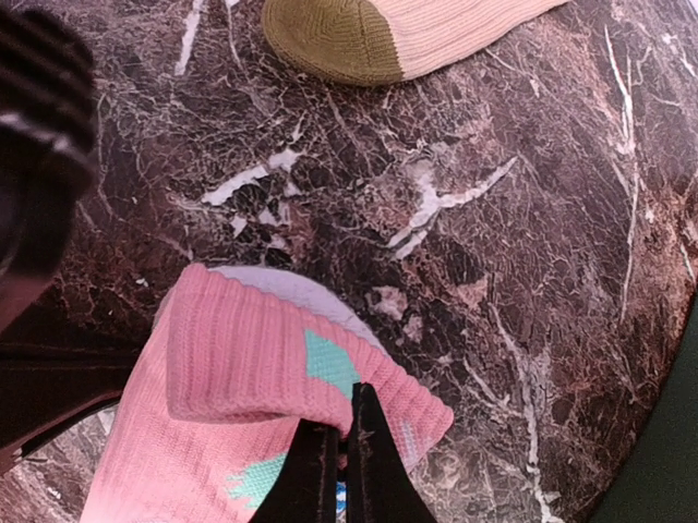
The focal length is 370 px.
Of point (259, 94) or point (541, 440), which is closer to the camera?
point (259, 94)

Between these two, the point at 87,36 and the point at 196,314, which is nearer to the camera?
the point at 196,314

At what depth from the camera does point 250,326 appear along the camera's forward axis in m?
0.081

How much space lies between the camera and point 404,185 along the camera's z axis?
140mm

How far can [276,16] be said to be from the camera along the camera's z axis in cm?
11.7

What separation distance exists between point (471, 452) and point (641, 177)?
172mm

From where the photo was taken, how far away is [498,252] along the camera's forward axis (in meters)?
0.146

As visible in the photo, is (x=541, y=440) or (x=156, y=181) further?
(x=541, y=440)

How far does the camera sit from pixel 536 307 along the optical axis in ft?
0.492

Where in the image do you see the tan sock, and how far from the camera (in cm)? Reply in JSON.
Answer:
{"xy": [371, 37], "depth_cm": 12.3}

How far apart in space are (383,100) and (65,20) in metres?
0.156

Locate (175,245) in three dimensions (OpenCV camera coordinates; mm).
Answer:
(-61, -6, 131)

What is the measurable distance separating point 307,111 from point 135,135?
0.069m

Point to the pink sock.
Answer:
(252,372)

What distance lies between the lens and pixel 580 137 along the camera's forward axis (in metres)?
0.150

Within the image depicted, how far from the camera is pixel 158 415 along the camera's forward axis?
0.096 m

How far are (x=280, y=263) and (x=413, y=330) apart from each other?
0.190ft

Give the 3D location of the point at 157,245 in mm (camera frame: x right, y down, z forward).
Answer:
(-68, -6, 130)

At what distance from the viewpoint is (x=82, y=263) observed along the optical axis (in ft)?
0.415
